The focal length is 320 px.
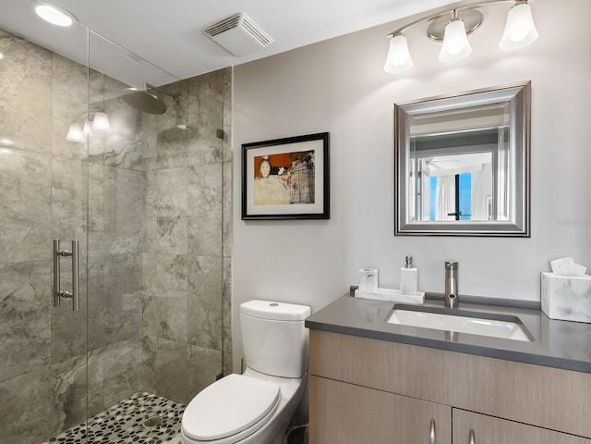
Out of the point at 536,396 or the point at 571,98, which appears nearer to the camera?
the point at 536,396

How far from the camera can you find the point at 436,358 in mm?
1035

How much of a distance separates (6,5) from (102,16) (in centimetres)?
37

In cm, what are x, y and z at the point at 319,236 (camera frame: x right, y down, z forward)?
(14, 8, 181)

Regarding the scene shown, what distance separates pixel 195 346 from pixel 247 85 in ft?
5.55

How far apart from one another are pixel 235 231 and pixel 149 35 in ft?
4.00

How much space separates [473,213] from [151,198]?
161cm

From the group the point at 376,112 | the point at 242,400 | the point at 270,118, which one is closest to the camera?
the point at 242,400

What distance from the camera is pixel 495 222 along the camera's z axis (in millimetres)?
1425

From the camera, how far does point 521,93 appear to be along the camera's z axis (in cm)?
138

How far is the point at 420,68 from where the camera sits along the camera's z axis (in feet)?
5.18

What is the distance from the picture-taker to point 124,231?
1606mm

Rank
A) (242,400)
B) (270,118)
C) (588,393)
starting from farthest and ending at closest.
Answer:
(270,118) → (242,400) → (588,393)

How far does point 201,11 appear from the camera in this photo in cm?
156

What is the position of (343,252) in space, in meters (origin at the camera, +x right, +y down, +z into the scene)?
(0.27, 0.17, 1.74)

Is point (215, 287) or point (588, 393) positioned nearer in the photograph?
point (588, 393)

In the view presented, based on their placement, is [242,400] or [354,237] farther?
[354,237]

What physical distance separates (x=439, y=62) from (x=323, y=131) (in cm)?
65

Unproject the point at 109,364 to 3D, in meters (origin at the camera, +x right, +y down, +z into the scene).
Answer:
(-0.96, 0.74, 1.64)

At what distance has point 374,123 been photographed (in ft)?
5.47

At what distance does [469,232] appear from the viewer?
1.47 meters

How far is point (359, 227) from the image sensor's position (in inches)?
67.0

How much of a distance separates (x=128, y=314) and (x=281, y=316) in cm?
80
